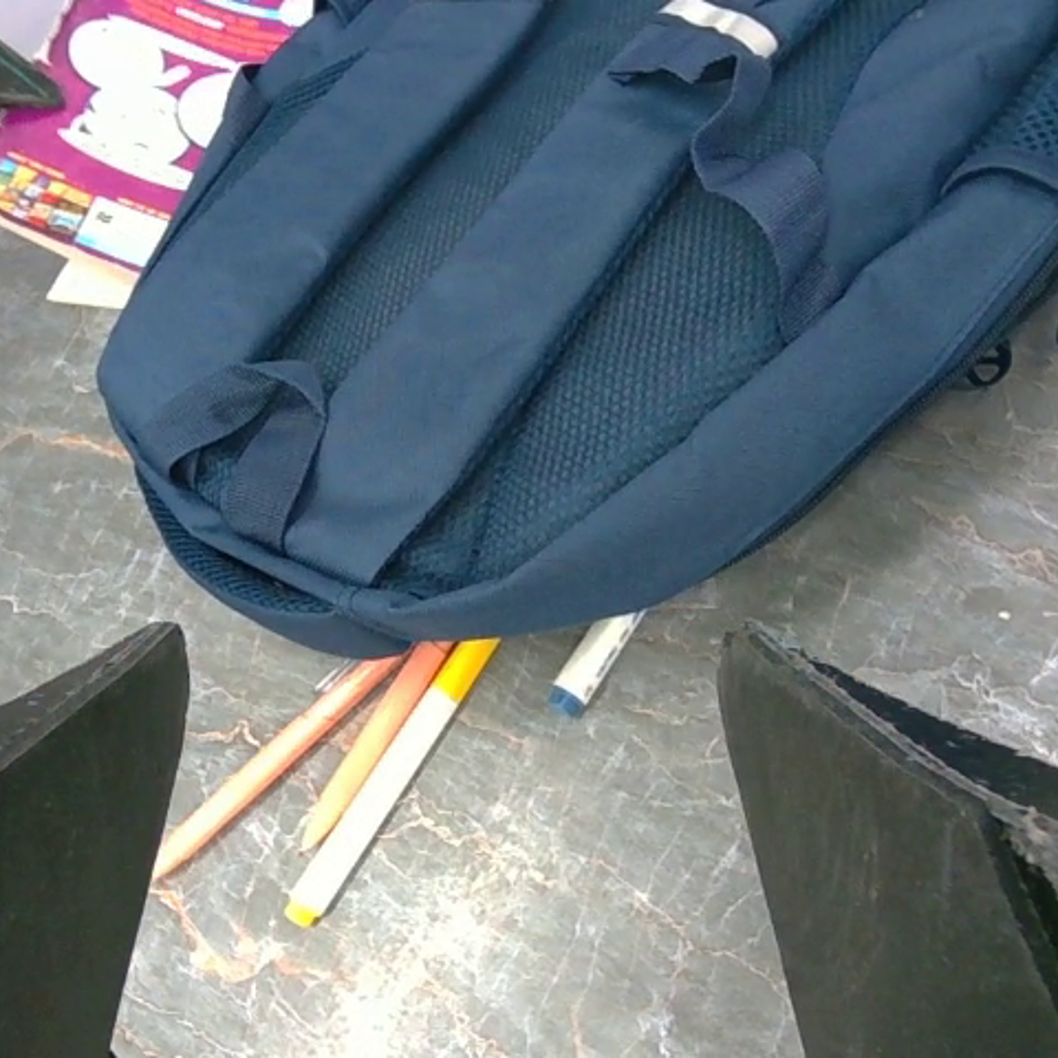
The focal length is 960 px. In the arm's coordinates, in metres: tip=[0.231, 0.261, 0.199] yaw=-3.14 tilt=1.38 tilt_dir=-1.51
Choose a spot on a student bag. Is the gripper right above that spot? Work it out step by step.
Student bag: at (600, 247)
Going straight down, the gripper lands at: (634, 843)
Gap right in the picture ≈ 0.017 m (as if seen from straight overhead; perspective puts the point's pixel left of the landing spot)
Gap up in the picture ≈ 0.169 m
Picture right, in the arm's axes = (cos(yaw), sin(yaw)) = (cos(-3.14), sin(-3.14)) = (-1.000, -0.002)
Picture up, in the arm's axes = (-sin(yaw), cos(yaw)) = (0.002, -1.000)
Move = gap right × picture right + gap up × picture up = 0.017 × (-1.000, -0.002) + 0.169 × (0.002, -1.000) = (-0.017, -0.169) m
New position = tip + move = (0.231, 0.261) + (-0.017, -0.169) = (0.214, 0.092) m
Length of the move = √((-0.017)² + (-0.169)²) = 0.170 m
Lined up (within 0.02 m)? 0.170 ≥ 0.02, so no
